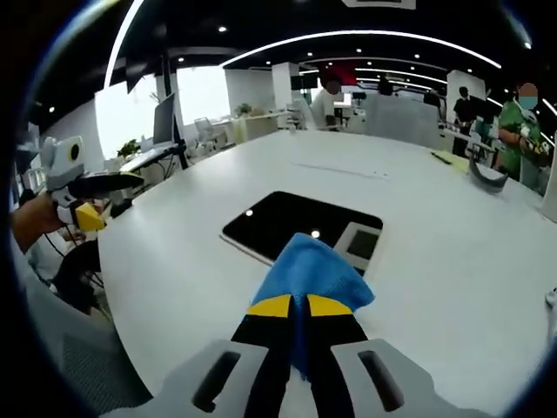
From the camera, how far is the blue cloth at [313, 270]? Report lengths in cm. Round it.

I'd estimate 13 cm.

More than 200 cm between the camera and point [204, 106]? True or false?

true

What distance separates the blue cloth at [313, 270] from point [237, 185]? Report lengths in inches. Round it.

Estimated: 15 in.

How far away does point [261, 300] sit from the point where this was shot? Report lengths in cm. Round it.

Estimated at 12 cm.

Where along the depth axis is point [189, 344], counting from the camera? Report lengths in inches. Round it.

Point [189, 344] sits about 5 in away.

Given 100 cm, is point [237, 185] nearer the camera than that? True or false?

true

